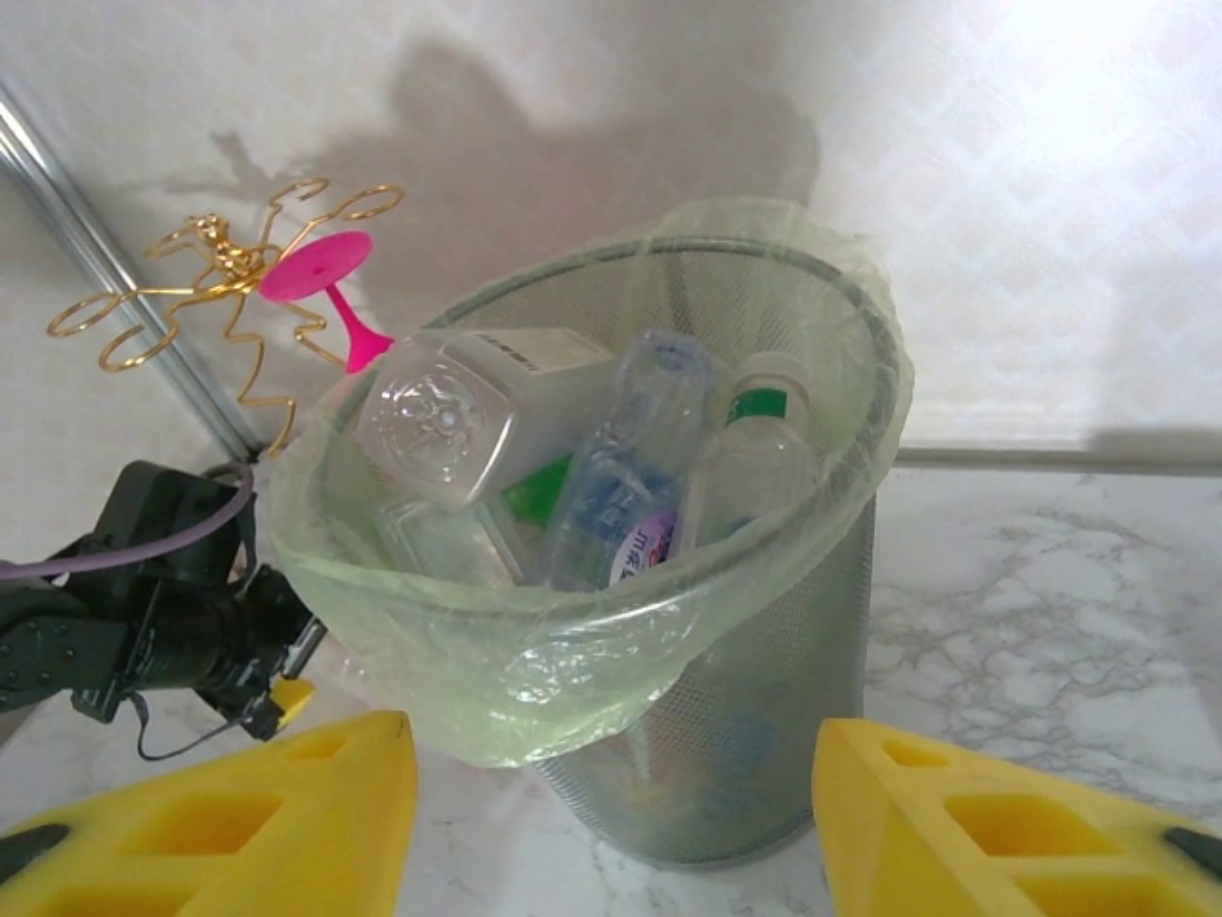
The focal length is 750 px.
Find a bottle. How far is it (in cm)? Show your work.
Location: (613, 524)
Edge pixels: (578, 449), (684, 481)
Apparent size = sqrt((684 - 578)^2 + (481 - 449)^2) = 111 px
Physical size ≈ 5.1 cm
Distance from the camera = focal length * physical size / apparent size = 750 * 5.1 / 111 = 34.5 cm
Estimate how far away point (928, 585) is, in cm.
54.1
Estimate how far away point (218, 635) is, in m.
0.431
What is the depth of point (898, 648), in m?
0.511
